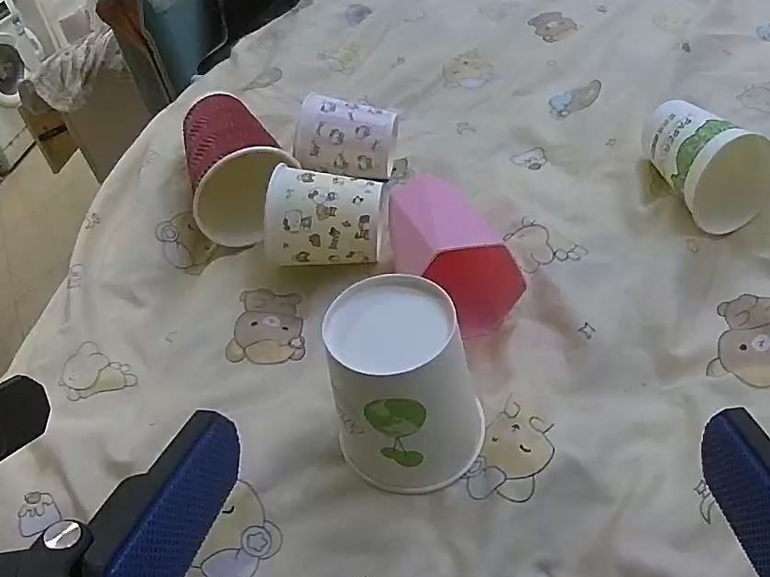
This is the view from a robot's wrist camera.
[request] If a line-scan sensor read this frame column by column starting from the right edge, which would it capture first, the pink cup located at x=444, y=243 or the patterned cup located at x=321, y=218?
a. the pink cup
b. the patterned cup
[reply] a
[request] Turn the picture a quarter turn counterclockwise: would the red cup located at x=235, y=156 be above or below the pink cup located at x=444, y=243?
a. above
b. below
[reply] b
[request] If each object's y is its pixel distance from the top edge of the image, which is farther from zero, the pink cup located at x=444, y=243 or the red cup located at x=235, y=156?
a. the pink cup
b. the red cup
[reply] a
